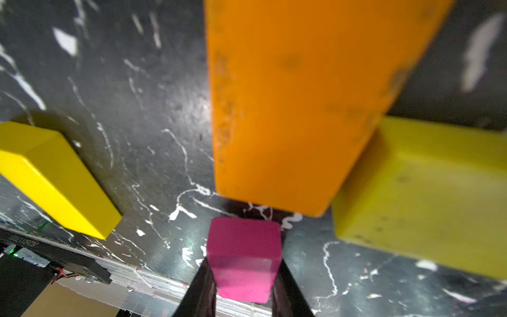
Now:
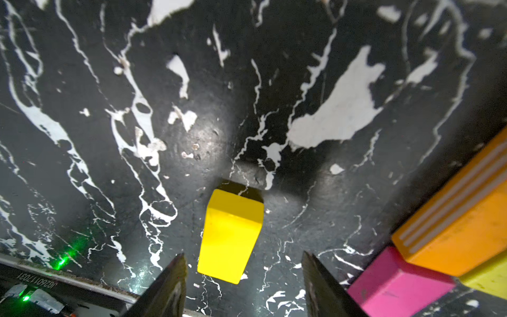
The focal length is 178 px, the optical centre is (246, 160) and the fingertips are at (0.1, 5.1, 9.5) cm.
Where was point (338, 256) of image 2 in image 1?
[199, 201]
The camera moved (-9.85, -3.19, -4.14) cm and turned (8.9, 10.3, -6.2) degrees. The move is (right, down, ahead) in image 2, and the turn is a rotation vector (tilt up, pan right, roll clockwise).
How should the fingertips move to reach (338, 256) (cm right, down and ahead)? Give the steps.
Match in image 1: (199, 201)
Lens distortion: small
Corrected for the turn = (199, 201) rotated by (-8.9, -10.3, 6.2) degrees = (153, 228)
Parallax in x = 153 - 338 = -185 px
Pixels from centre = 153 - 246 = -93 px
Depth = (focal length * move right - pixels from centre * move ahead) / parallax = (178 * (-9.85) - (-93) * (-4.14)) / (-185) = (-1753.3 - 385.02) / (-185) = -2138.32 / (-185) = 11.6 cm
Right of the camera ~ 6.1 cm
Down from the camera ~ 5.9 cm
From the fingertips = (right, down, depth) - fingertips = (6.1, 5.9, 11.6) - (0.1, 5.1, 9.5) = (6.0, 0.8, 2.1) cm
Between the fingers? no
